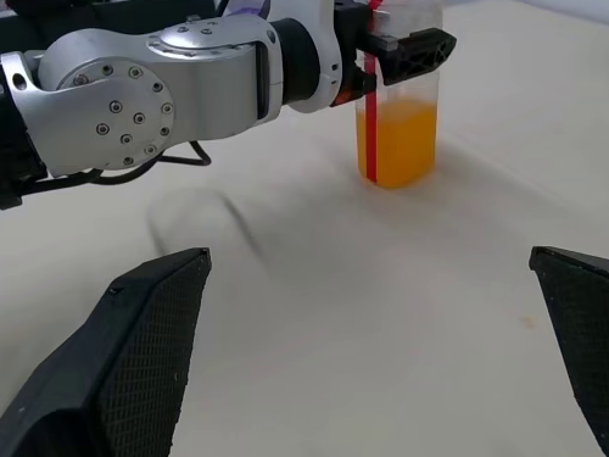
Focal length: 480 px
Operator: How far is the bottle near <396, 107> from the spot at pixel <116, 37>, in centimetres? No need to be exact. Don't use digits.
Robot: nineteen centimetres
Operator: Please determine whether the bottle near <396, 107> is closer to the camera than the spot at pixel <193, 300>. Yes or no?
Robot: no
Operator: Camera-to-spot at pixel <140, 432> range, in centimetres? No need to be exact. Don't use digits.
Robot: seven centimetres
